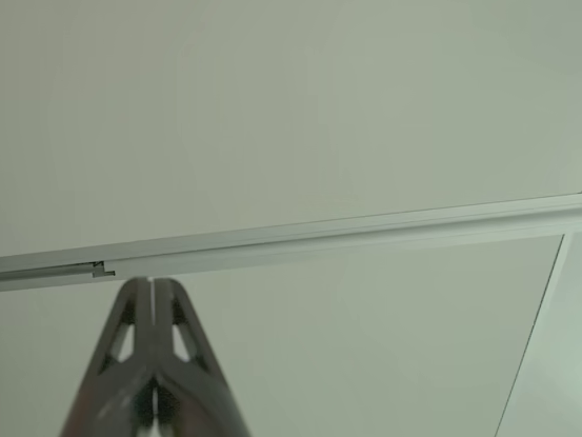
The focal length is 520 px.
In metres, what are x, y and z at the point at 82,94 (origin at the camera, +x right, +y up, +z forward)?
(-0.218, 0.133, 0.524)

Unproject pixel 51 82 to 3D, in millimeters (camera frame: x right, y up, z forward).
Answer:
(-249, 144, 511)

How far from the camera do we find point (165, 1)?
505mm

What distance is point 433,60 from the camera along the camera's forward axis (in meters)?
0.614

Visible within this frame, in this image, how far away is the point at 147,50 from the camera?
1.703 ft

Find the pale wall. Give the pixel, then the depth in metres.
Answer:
(280, 44), 0.554 metres

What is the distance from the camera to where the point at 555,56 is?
0.651 meters

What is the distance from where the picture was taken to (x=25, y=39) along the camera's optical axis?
1.597 ft

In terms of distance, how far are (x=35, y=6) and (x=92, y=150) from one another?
0.159 meters

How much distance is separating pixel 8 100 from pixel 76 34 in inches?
4.06

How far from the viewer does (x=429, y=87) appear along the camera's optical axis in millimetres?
628

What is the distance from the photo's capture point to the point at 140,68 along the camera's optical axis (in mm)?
526

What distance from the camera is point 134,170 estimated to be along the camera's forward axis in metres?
0.570
